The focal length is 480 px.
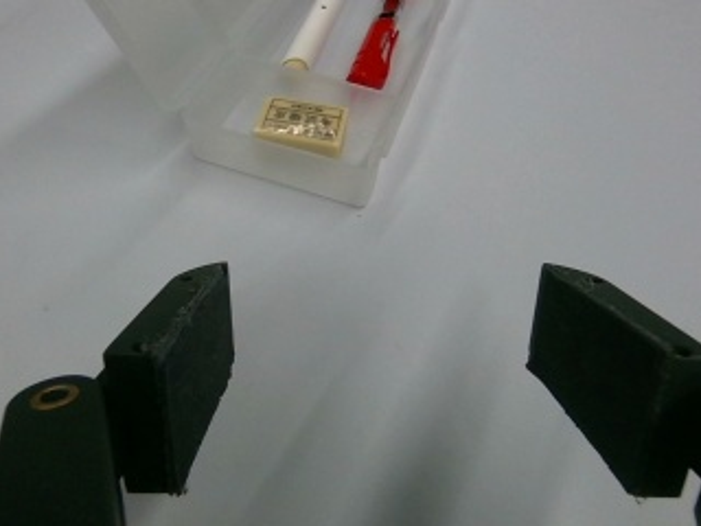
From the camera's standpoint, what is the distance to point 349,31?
9.31 inches

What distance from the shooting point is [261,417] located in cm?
13.2

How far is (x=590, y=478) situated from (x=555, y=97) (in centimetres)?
16.5

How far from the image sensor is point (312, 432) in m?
0.131

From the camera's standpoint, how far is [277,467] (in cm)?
12.5

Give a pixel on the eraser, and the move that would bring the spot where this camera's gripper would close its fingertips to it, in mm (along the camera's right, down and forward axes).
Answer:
(301, 121), offset (-26, -60, 63)

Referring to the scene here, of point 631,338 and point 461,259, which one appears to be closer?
point 631,338

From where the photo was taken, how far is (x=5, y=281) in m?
0.148

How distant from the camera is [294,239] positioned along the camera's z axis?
0.165 meters

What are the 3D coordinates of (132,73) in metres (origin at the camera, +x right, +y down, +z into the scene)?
(-0.096, -0.084, 0.208)

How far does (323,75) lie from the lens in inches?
7.93

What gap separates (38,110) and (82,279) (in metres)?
0.089

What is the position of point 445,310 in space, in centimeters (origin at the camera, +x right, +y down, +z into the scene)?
(3.1, 1.5, 15.4)

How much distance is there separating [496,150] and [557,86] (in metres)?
0.058

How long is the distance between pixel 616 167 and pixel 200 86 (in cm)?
17.0

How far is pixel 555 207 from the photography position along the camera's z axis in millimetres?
182

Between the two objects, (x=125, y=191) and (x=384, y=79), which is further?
(x=384, y=79)

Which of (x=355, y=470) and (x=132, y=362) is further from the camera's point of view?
(x=355, y=470)
